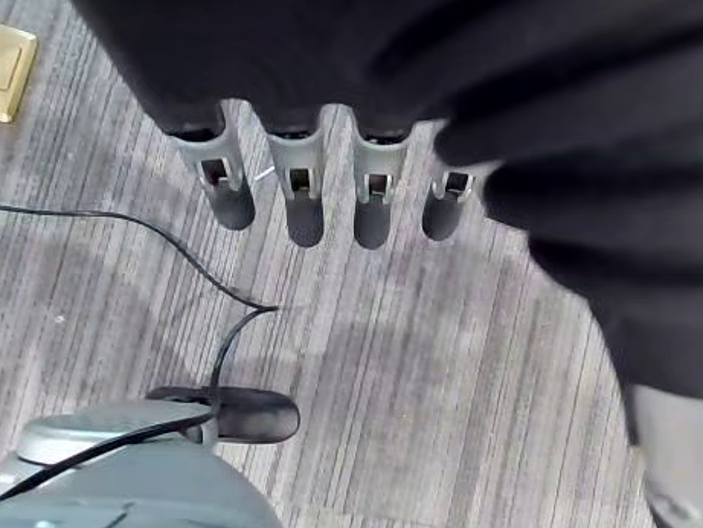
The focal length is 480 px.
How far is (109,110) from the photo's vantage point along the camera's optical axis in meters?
0.631

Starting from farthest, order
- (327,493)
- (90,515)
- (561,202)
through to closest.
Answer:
(327,493)
(90,515)
(561,202)

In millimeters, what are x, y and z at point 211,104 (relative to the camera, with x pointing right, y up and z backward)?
(-28, 31, -100)

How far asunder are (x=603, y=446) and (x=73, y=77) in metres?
0.855

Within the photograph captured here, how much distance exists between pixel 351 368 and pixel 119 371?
29.4cm

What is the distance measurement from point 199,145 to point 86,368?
22.21 inches

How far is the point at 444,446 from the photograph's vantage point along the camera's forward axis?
628mm

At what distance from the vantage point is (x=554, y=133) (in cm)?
6.4

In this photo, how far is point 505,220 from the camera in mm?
82

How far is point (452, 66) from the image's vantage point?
6.6 centimetres

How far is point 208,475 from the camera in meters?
0.197

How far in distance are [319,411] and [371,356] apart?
100 mm

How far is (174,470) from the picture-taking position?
195 millimetres

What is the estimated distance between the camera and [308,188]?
0.160 m

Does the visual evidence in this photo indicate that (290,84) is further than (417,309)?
No

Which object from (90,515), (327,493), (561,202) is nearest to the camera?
(561,202)

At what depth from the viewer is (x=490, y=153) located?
75mm

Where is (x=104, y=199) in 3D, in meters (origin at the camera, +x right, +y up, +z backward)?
(-0.310, 0.079, -0.615)

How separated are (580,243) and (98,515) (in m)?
0.154

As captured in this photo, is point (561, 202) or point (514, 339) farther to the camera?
point (514, 339)

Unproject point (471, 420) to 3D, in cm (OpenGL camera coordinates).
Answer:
(16.6, -21.4, -63.7)

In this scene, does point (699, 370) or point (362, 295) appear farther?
point (362, 295)

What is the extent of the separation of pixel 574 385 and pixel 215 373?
494 mm
